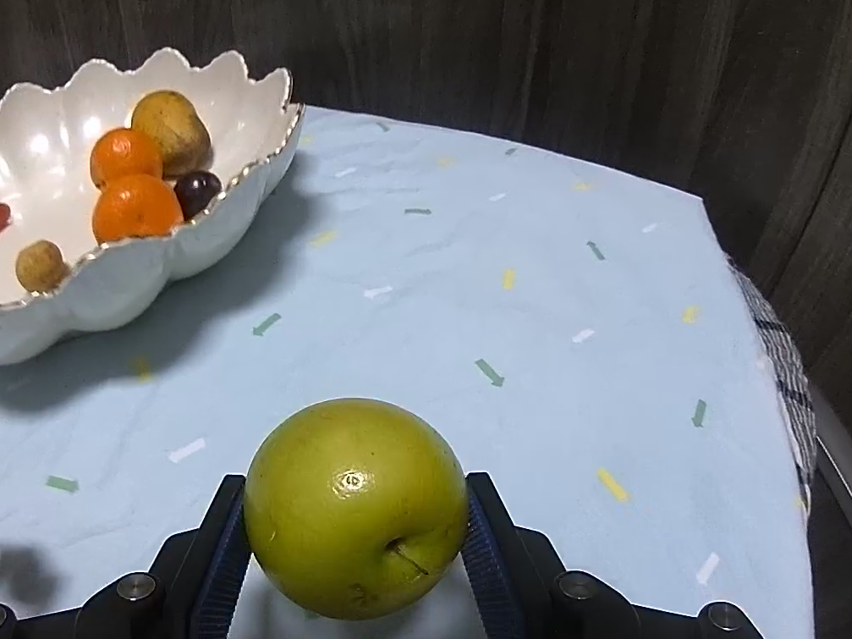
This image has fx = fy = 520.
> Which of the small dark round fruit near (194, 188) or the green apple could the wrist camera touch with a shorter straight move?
the green apple
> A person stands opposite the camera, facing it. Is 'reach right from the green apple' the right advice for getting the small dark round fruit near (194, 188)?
yes
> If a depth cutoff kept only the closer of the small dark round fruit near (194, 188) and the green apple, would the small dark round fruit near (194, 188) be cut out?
yes
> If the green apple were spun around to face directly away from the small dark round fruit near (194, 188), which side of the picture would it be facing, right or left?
right
